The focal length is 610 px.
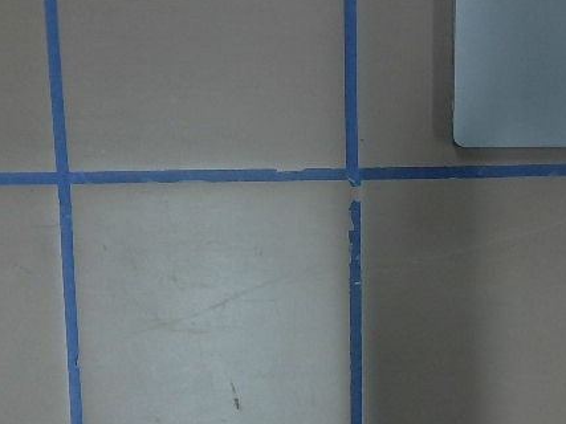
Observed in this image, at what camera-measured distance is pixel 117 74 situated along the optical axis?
0.511m

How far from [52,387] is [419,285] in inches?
12.81

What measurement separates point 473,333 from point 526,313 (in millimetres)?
47

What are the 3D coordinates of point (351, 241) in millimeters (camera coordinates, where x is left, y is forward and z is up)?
(-57, 508, -25)

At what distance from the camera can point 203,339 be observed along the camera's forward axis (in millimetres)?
521

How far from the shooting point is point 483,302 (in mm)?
503

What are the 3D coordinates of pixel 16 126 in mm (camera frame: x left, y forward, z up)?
(216, 519, 69)

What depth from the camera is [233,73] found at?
0.506m

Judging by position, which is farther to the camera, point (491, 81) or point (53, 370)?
point (53, 370)

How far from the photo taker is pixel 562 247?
0.496m

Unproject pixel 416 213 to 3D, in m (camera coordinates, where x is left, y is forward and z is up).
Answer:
(-0.111, 0.503, -0.002)

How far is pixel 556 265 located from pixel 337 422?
0.227 meters

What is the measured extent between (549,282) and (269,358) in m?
0.243

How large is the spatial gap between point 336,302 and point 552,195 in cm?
19.9

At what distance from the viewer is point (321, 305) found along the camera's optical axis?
0.513 meters

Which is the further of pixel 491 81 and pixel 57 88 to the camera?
pixel 57 88

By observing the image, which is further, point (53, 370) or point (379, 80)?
point (53, 370)

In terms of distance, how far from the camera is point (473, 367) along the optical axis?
507 mm

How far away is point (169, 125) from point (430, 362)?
294 mm

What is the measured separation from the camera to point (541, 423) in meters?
0.506

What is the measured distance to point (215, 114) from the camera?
1.668 ft
